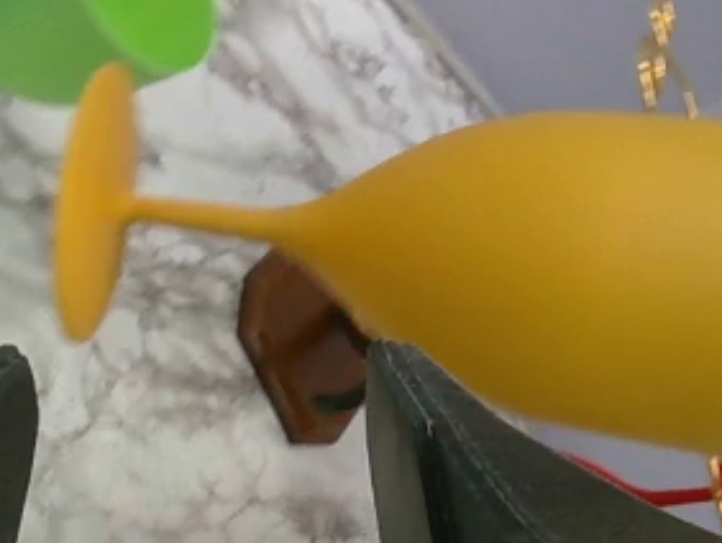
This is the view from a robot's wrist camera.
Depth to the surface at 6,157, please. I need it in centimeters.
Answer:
52.4 centimetres.
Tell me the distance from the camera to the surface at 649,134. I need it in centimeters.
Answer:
23.7 centimetres or so.
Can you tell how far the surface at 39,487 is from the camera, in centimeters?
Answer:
Estimated at 50.1 centimetres.
